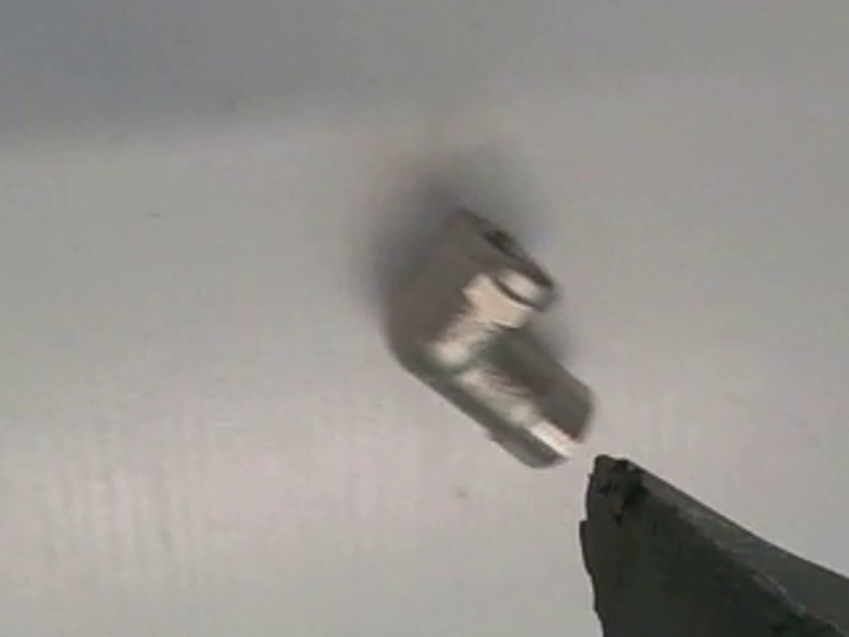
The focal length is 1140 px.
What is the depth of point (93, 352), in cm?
22.3
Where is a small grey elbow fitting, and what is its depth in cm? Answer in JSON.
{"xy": [469, 302], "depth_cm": 21.8}
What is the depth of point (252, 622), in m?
0.247
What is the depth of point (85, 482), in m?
0.232
